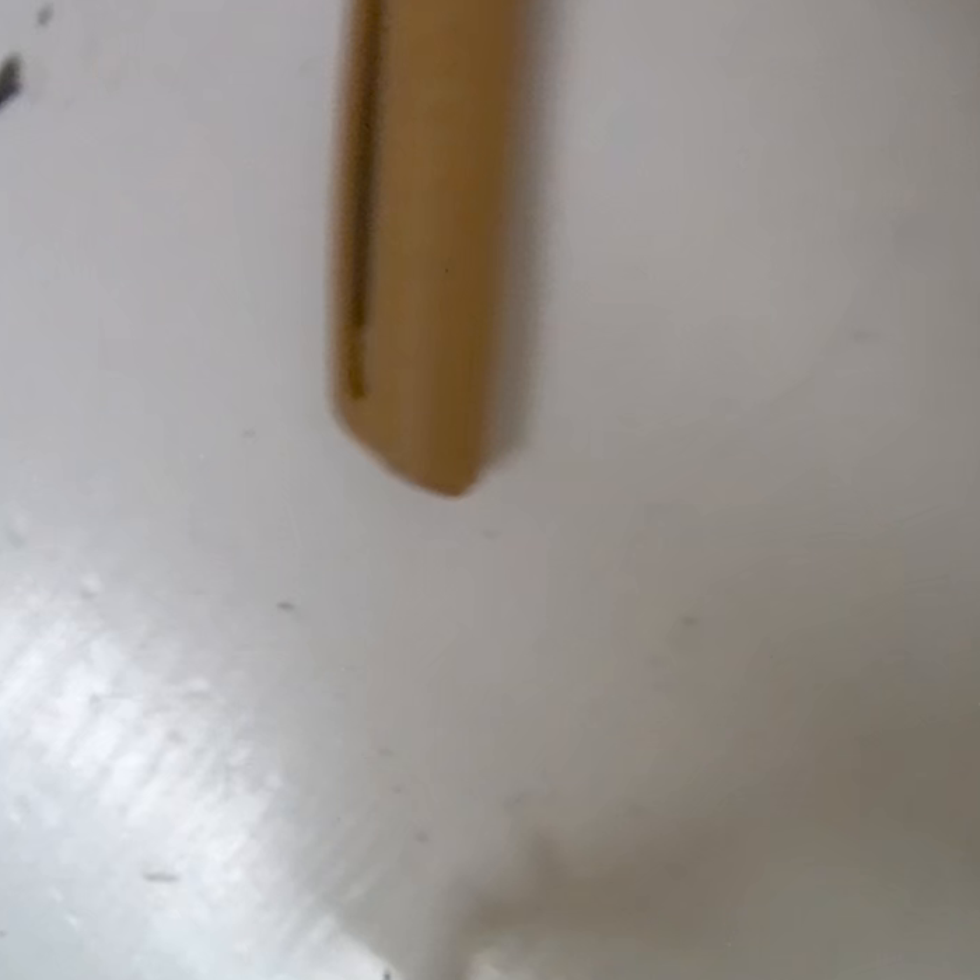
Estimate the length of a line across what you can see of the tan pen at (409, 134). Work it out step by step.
Real size ≈ 1.7 cm
Endpoints: (342, 130), (514, 142)
Apparent size = √((514 - 342)² + (142 - 130)²) = 172 px
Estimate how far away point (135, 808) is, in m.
0.113
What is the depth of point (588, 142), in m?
0.094
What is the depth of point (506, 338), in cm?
9.9
